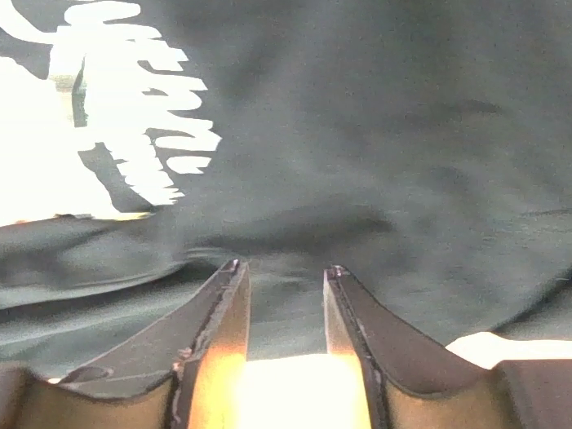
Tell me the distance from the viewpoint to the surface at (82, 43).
Estimated at 189 millimetres.
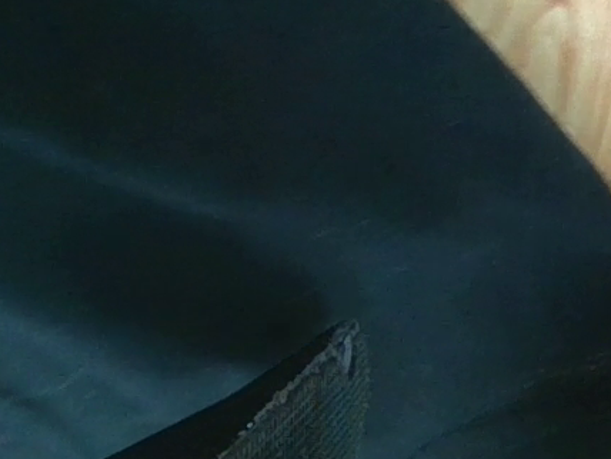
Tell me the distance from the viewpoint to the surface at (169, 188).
Estimated at 141 millimetres.
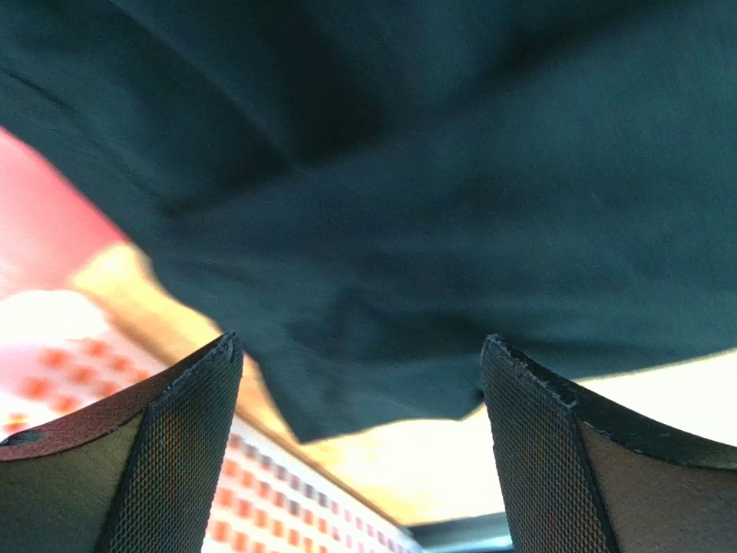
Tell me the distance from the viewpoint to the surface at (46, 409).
Estimated at 155 millimetres.
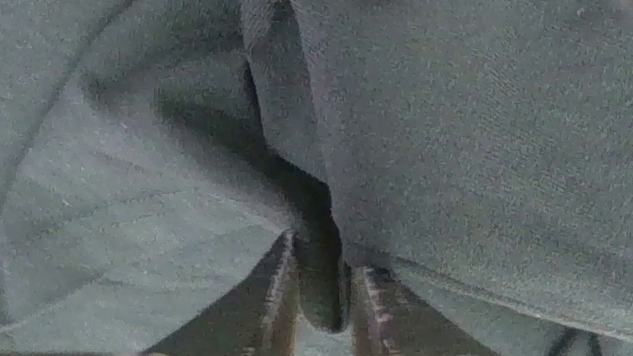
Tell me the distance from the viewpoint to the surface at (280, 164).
Estimated at 134 millimetres.
